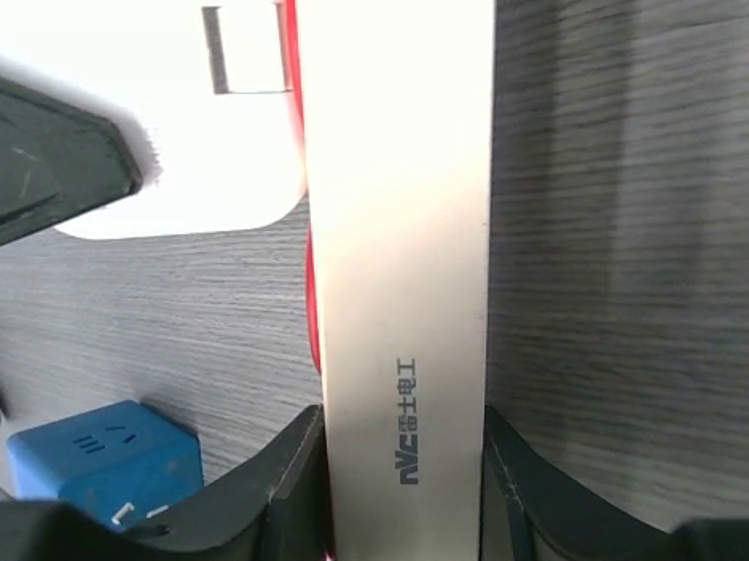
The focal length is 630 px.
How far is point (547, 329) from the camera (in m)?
0.142
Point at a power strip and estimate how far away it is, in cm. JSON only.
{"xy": [397, 203], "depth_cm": 9.8}
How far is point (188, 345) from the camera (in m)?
0.258
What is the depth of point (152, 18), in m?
0.104
